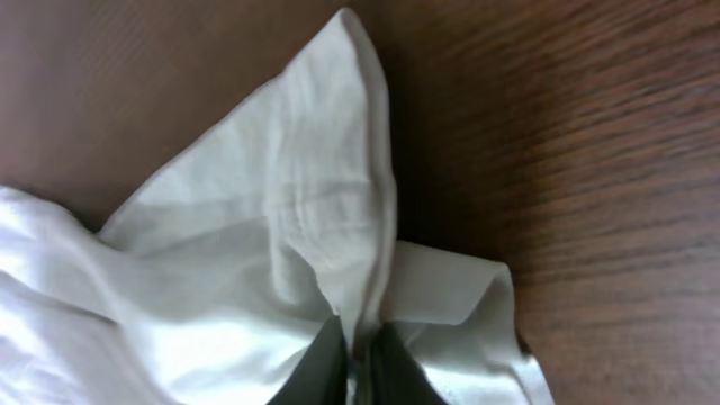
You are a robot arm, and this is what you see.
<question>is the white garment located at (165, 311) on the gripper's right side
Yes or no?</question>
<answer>No.</answer>
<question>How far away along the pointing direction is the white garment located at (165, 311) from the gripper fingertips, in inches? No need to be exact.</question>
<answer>~2in.</answer>
